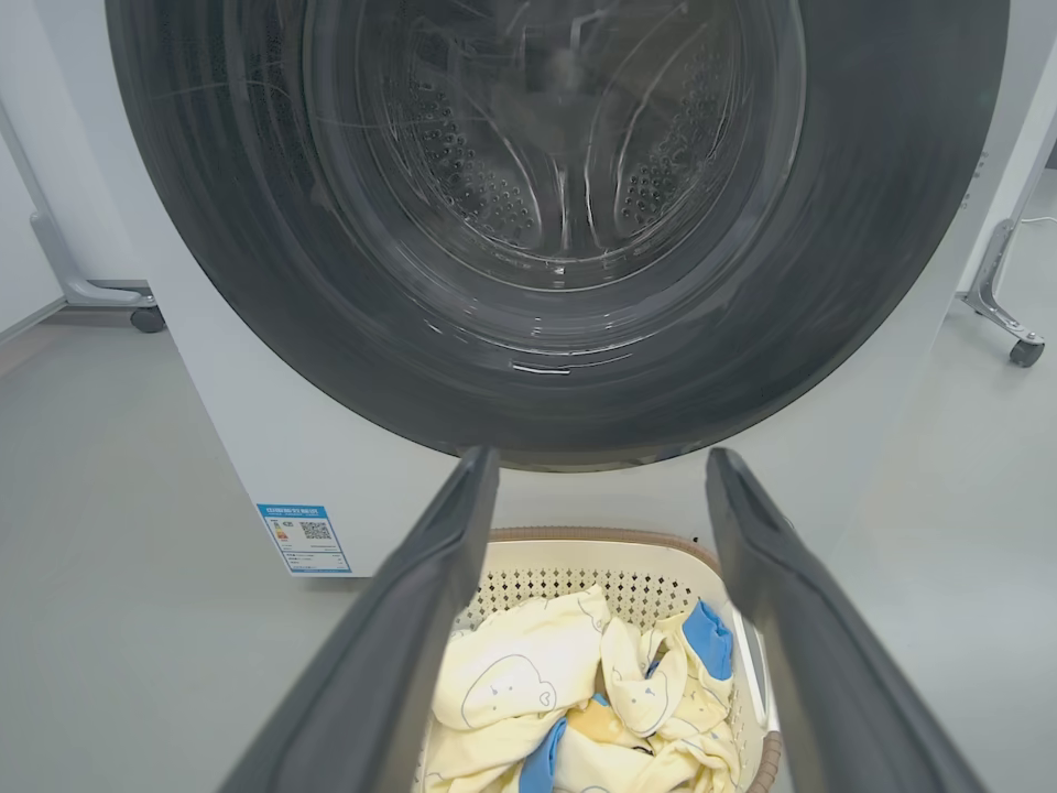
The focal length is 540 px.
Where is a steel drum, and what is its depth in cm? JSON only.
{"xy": [490, 187], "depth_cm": 39.3}
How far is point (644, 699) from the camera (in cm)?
40.1
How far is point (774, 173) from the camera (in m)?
0.351
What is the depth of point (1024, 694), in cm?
50.9
